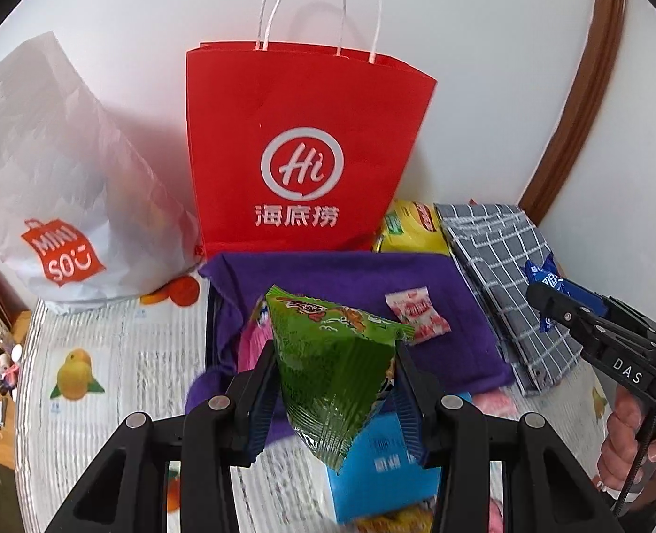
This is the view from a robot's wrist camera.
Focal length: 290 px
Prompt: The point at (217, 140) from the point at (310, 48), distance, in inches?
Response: 6.6 inches

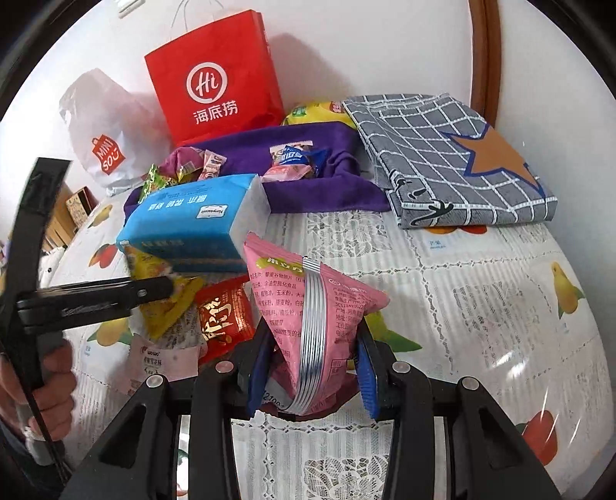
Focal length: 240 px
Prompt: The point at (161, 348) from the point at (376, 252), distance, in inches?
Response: 8.3 inches

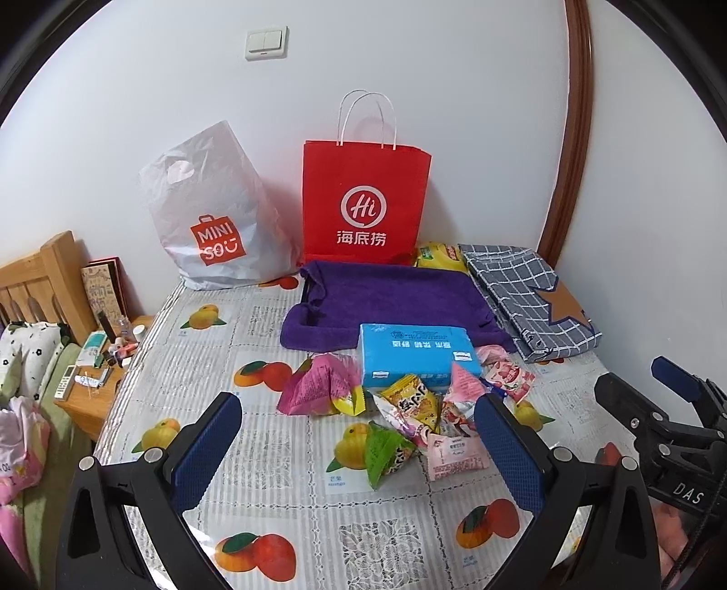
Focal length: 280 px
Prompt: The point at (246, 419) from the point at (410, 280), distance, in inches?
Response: 16.3 inches

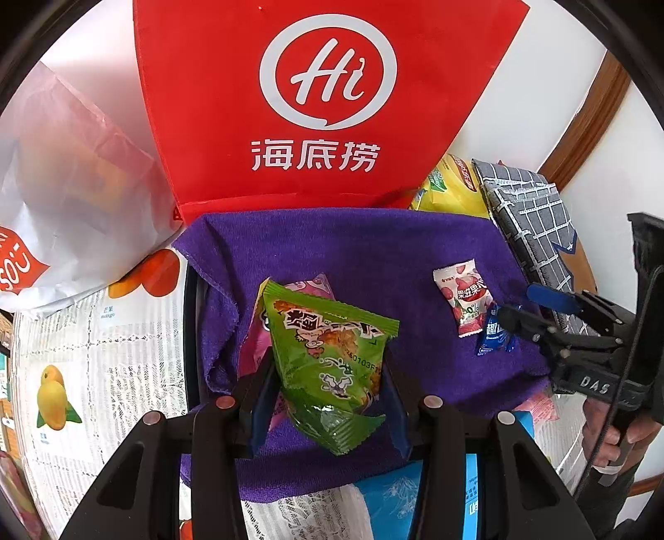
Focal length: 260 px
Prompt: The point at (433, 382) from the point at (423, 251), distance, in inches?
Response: 5.2 inches

